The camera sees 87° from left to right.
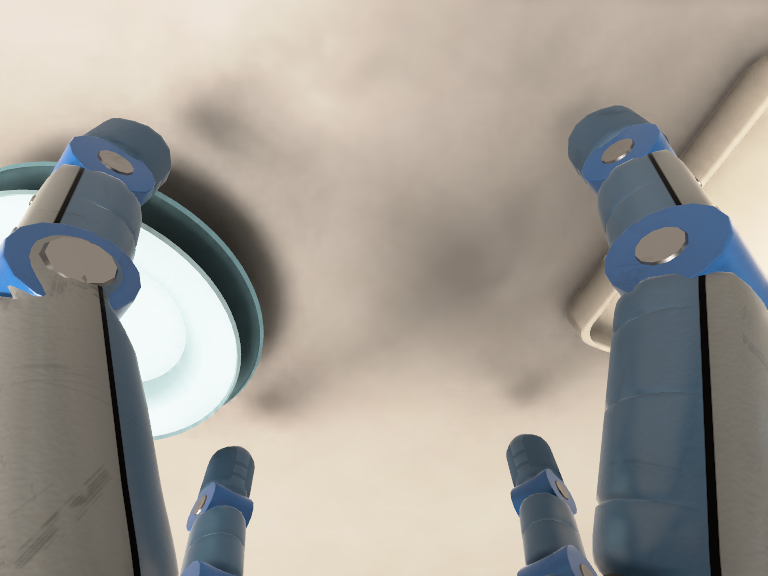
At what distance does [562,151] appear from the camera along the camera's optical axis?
0.14m

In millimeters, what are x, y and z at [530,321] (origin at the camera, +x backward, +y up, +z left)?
(-176, -15, -64)

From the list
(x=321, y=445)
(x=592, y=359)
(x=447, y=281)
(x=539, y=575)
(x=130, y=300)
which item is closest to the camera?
(x=130, y=300)

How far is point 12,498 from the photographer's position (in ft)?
0.13

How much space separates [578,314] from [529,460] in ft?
0.20

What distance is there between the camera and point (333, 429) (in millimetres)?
205

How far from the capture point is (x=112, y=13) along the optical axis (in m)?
0.12

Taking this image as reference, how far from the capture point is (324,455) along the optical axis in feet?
0.70

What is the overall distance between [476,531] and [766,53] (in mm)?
268

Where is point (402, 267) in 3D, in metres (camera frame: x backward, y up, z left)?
(-0.161, 0.008, -0.007)

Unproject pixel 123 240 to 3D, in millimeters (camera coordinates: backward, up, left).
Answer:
(-72, 8, 46)

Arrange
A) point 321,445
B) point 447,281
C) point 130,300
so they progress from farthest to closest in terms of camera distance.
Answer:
point 321,445 → point 447,281 → point 130,300

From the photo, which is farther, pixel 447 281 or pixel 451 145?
pixel 447 281

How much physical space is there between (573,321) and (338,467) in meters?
0.14

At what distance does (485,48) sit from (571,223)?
2.77 inches

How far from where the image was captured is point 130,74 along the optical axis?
0.12 meters

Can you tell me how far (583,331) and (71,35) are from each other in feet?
0.65

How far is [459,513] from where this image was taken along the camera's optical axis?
244mm

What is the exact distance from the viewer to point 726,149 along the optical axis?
12.5 centimetres

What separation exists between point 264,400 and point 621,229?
0.17m

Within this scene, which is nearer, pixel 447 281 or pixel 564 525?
pixel 564 525

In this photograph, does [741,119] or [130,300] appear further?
[741,119]

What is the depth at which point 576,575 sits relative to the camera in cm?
10.8
